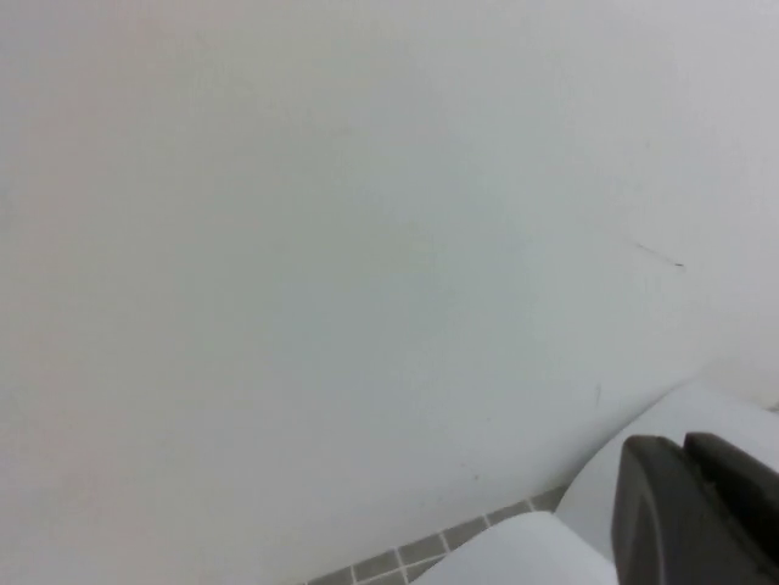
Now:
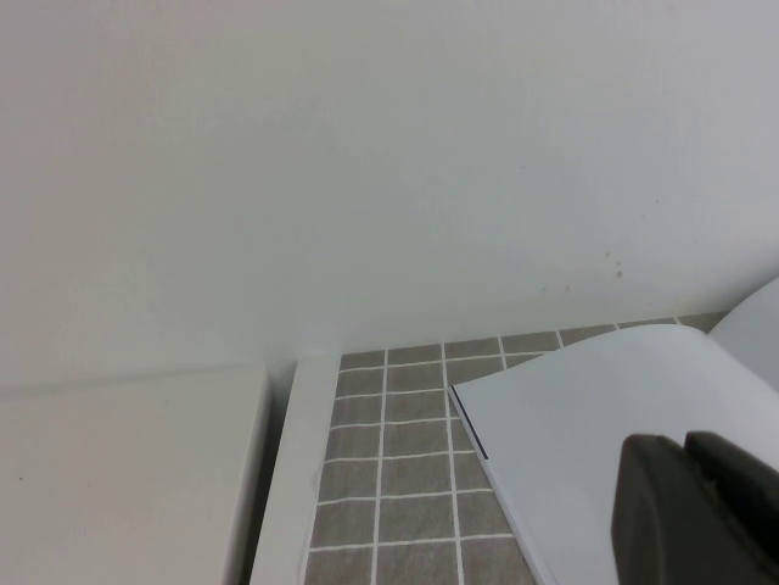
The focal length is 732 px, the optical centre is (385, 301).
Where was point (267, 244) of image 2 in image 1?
[185, 532]
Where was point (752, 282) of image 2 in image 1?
[580, 460]
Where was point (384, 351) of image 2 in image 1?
[304, 583]
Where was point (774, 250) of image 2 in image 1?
[589, 435]
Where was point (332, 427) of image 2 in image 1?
out of view
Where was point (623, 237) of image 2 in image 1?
[474, 453]
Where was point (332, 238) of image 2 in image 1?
[240, 513]
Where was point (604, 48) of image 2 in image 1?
[422, 336]
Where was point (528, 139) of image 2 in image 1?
[382, 406]
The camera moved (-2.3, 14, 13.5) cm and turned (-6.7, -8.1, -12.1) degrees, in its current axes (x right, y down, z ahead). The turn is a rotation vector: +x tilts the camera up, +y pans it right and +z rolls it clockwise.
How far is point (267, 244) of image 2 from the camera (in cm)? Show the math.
Same point in image 1: (185, 532)
Lens distortion: small
With the camera's turn undone = (185, 532) rotated by (6.7, 8.1, 12.1) degrees = (263, 402)
Shift in y = 402 − 244 = 158 px
Pixels from centre = 402 − 301 = 101 px
Depth = (focal length × move down − pixels from centre × move ahead) / shift = (732 × 14 − 101 × 13.5) / 158 = (10248 − 1363.5) / 158 = 8884.5 / 158 = 56.2 cm
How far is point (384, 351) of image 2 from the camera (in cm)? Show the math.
Same point in image 1: (304, 583)
Lens distortion: small
With the camera's turn undone = (304, 583) rotated by (6.7, 8.1, 12.1) degrees = (362, 475)
Shift in y = 475 − 351 = 124 px
Pixels from centre = 475 − 301 = 174 px
Depth = (focal length × move down − pixels from centre × move ahead) / shift = (732 × 14 − 174 × 13.5) / 124 = (10248 − 2349) / 124 = 7899 / 124 = 63.7 cm
